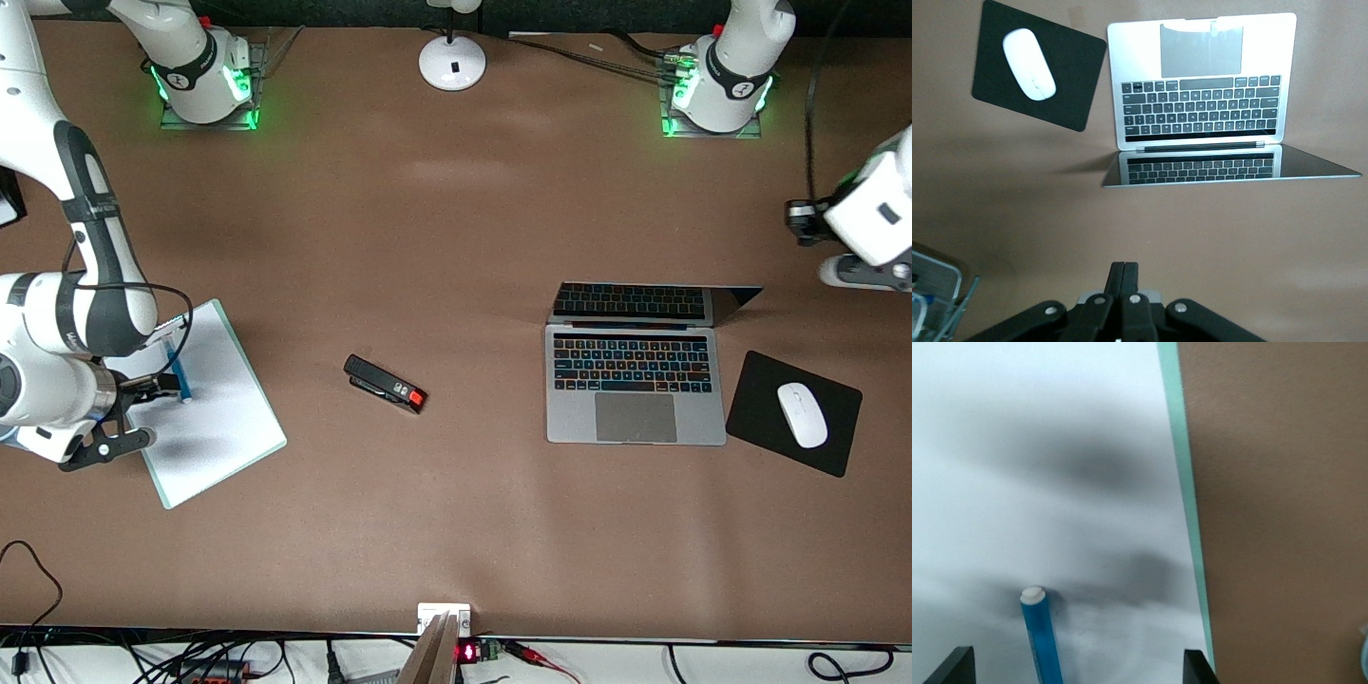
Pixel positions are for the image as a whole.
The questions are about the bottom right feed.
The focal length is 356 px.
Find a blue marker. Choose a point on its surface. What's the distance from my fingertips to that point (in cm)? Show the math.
Where the fingertips would meet: at (1082, 658), depth ≈ 16.4 cm
Blue marker: at (1045, 666), depth ≈ 22.3 cm
Ahead = object depth − fingertip depth = 22.3 − 16.4 = 5.9 cm
Right of the fingertips ≈ -2.7 cm
Down from the fingertips ≈ 2.7 cm
Total distance = √(ahead² + right² + down²) = √(5.9² + (-2.7)² + 2.7²) = 7.0 cm
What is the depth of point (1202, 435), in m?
0.19
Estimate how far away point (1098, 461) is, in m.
0.20
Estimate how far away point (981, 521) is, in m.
0.21
